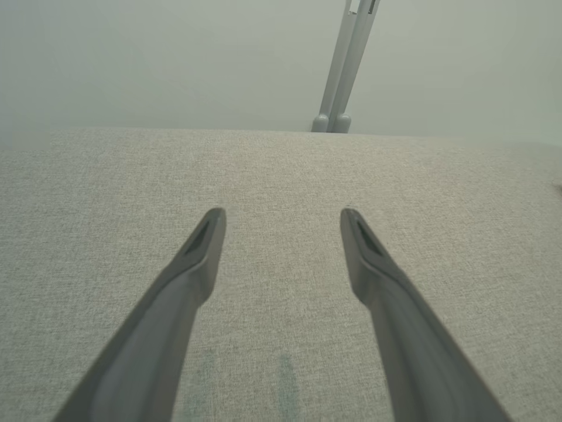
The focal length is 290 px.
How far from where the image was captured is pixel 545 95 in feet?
2.558

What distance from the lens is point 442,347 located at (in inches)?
2.49

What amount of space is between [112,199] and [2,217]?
0.083 meters

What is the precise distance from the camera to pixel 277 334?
18.7 cm

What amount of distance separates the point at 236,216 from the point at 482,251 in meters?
0.228

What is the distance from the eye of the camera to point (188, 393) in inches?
6.25

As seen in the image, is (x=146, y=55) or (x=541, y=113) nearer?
(x=146, y=55)

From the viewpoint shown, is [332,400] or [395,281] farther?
[332,400]

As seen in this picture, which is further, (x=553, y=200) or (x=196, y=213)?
(x=553, y=200)

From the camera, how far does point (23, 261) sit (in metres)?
0.194

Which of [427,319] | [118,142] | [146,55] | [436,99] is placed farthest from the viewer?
[436,99]

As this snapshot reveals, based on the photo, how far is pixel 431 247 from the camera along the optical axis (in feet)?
0.845

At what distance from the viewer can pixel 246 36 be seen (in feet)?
1.786

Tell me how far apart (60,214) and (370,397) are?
10.33 inches

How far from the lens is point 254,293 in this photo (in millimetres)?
203

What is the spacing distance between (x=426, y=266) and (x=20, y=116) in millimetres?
752

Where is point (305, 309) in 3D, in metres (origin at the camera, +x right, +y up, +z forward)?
(0.018, -0.068, 0.202)

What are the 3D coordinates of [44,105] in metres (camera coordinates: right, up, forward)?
(-0.473, 0.211, 0.539)

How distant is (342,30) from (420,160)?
371 millimetres

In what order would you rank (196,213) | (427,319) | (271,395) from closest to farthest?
(427,319), (271,395), (196,213)

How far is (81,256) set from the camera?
0.203 m

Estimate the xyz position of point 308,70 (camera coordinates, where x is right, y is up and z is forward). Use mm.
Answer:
(62, 310, 618)

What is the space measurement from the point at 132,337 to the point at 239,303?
0.140 m
